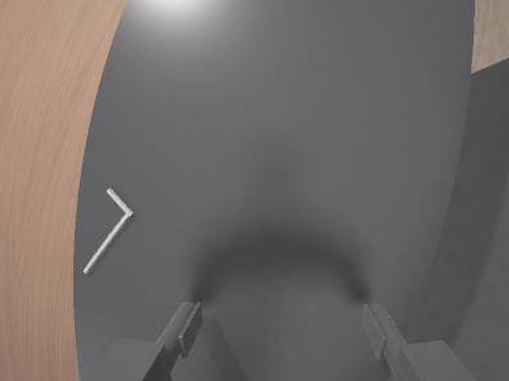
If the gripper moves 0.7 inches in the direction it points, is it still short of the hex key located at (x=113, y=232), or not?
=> no
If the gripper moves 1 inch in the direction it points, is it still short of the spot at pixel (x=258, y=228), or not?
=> no
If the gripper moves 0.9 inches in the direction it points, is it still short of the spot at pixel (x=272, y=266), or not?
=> no
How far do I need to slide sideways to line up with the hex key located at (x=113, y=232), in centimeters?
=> left: 10.1 centimeters
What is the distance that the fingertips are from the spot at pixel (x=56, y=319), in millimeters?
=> 170 millimeters
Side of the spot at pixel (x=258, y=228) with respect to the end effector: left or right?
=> left
